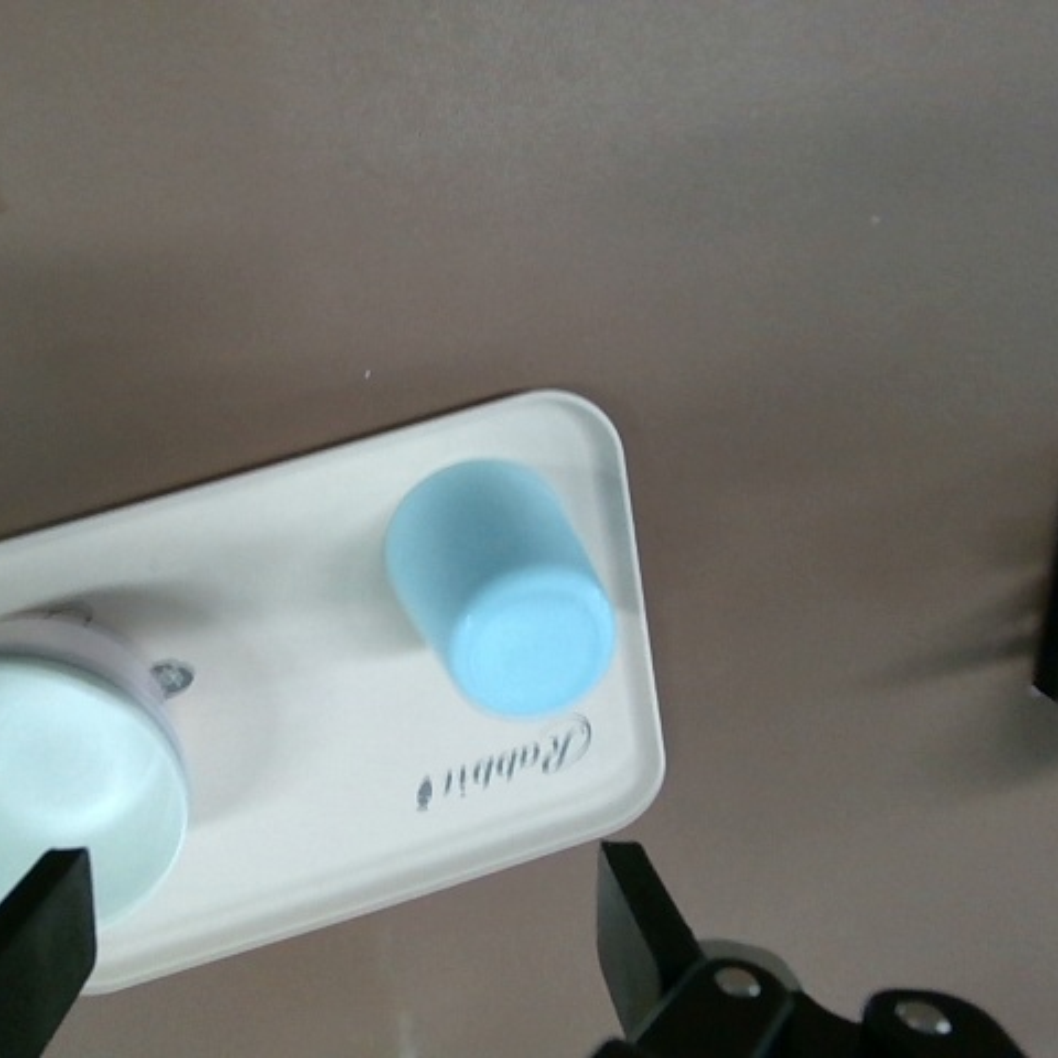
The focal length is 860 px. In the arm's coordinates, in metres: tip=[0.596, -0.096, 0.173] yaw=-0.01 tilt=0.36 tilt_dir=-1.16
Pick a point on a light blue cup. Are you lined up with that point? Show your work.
Light blue cup: pixel (492, 574)
Spot straight below the gripper: (301, 511)
Error right in the picture ≈ 0.054 m
Error up in the picture ≈ 0.007 m (measured in the arm's xy plane; from this camera angle, the point appears below the landing spot)
Picture right, in the arm's axes = (cos(yaw), sin(yaw)) = (cos(-0.01), sin(-0.01)) = (1.000, -0.010)
Picture up, in the arm's axes = (-sin(yaw), cos(yaw)) = (0.010, 1.000)
Move = error right × picture right + error up × picture up = 0.054 × (1.000, -0.010) + 0.007 × (0.010, 1.000) = (0.054, 0.006) m
New position = tip + move = (0.596, -0.096) + (0.054, 0.006) = (0.650, -0.090) m
Length of the move = √(0.054² + 0.006²) = 0.054 m
Lined up (within 0.02 m)? 0.054 ≥ 0.02, so no
